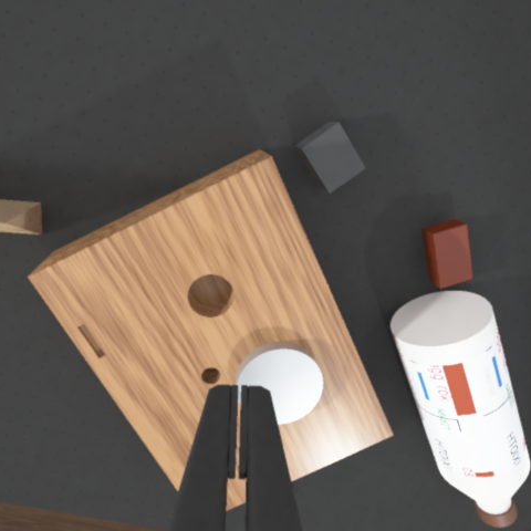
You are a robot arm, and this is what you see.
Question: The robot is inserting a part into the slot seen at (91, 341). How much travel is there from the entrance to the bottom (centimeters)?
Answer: Approximately 0.3 centimeters.

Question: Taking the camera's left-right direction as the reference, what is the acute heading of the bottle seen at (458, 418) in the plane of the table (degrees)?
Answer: Approximately 68 deg.

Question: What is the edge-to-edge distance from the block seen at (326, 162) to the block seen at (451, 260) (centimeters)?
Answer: Approximately 6.9 centimeters.

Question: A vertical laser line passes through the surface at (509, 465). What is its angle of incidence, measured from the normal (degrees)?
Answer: Approximately 11 deg.

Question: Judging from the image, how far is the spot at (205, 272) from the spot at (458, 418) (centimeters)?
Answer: Approximately 19.8 centimeters.

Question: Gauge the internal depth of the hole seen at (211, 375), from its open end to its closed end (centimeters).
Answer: Approximately 1.4 centimeters.

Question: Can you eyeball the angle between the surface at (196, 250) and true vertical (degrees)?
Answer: Approximately 90 deg.

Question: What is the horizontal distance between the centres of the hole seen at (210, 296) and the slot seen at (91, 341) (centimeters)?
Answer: Approximately 7.6 centimeters.

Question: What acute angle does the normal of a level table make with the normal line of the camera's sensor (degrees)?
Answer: Approximately 21 deg.

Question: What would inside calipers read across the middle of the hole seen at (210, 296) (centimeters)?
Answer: Approximately 2.8 centimeters.

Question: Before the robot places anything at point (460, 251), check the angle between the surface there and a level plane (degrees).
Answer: Approximately 0 deg.

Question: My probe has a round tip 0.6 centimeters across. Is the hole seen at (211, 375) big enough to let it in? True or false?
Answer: True.

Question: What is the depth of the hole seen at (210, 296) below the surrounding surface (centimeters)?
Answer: Approximately 1.8 centimeters.

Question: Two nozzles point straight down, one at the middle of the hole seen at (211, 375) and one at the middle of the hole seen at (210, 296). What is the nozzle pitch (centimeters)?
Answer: Approximately 5.4 centimeters.

